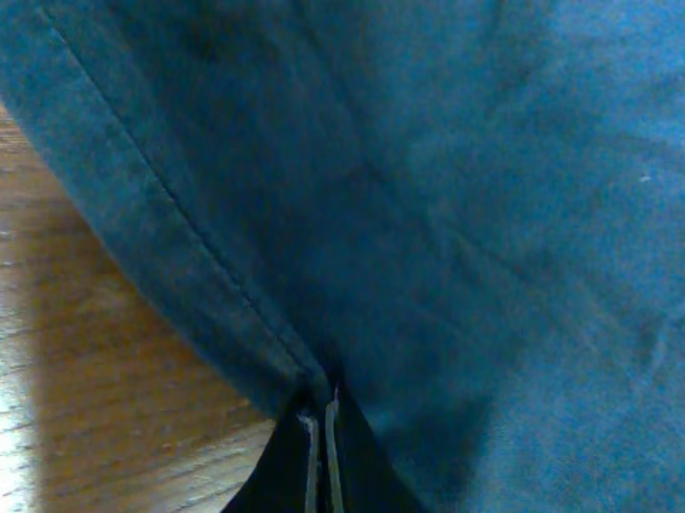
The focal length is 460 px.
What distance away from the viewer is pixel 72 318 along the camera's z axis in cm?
8.4

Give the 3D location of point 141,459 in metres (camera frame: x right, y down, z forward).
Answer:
(-0.040, 0.041, 0.091)

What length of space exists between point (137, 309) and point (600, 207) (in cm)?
12.3

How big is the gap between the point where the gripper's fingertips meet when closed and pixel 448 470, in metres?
0.04

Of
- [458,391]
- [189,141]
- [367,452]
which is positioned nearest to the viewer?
[367,452]

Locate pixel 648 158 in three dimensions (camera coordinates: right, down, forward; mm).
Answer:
(90, -29, 140)

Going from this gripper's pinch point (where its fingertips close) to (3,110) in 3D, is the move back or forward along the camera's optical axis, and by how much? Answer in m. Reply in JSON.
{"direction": "back", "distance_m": 0.017}

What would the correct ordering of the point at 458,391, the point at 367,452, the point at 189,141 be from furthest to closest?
the point at 458,391 → the point at 189,141 → the point at 367,452

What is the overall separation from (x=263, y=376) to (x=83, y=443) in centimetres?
3.6

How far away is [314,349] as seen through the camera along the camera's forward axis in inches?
4.01

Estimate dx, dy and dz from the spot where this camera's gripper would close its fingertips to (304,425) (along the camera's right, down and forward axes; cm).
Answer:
(-0.1, -0.6, -1.8)

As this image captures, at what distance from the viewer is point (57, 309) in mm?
82

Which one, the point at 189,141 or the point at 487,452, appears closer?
the point at 189,141

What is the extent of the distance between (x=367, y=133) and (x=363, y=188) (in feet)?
0.04

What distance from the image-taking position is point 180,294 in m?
0.09

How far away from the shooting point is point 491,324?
0.12m

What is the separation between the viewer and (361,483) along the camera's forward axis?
61mm

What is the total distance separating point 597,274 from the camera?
132mm

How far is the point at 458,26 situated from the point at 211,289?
8.5cm

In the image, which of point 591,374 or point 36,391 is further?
point 591,374

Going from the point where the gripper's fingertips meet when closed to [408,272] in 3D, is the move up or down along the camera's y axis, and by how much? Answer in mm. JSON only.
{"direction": "up", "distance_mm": 31}

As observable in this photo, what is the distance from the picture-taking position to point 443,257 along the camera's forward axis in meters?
0.11

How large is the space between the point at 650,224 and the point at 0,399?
0.17m

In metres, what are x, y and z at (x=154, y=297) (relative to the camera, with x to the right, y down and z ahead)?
(-0.037, 0.008, 0.089)

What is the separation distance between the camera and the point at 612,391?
13.1 centimetres
